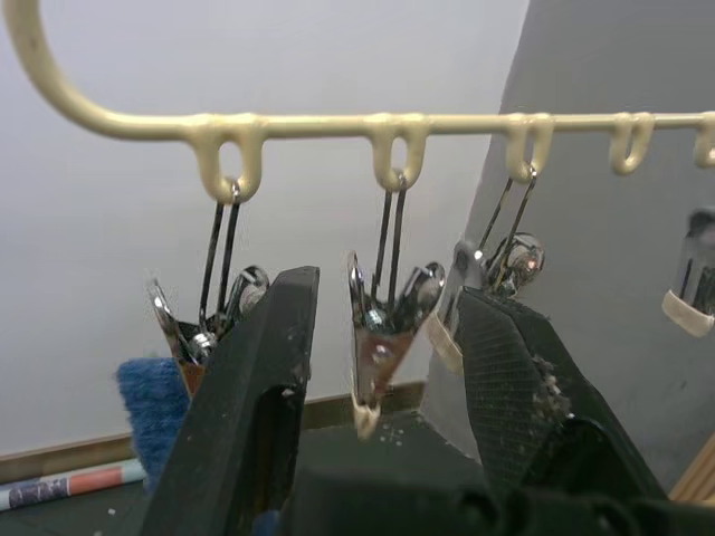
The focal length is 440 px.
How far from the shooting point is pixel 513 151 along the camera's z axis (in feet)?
0.546

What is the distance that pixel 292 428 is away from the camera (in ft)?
0.215

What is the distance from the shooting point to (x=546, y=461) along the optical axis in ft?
0.216

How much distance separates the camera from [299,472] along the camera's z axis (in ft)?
0.152

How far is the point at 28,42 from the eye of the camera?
0.355ft

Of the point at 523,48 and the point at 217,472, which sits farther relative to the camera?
the point at 523,48

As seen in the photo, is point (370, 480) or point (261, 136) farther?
point (261, 136)

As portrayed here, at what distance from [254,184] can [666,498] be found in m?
0.135

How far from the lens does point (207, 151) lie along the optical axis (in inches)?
4.53

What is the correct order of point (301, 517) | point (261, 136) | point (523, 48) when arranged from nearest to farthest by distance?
1. point (301, 517)
2. point (261, 136)
3. point (523, 48)

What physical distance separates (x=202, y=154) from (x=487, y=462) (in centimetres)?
9.9

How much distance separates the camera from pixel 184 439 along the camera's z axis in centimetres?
5.8

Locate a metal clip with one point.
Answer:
(381, 336)

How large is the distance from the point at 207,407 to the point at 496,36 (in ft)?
2.880

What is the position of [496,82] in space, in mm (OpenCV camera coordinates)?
(258, -342, 812)

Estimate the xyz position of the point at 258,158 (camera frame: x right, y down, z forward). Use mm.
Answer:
(-29, -32, 130)

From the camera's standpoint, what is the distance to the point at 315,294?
0.086 m
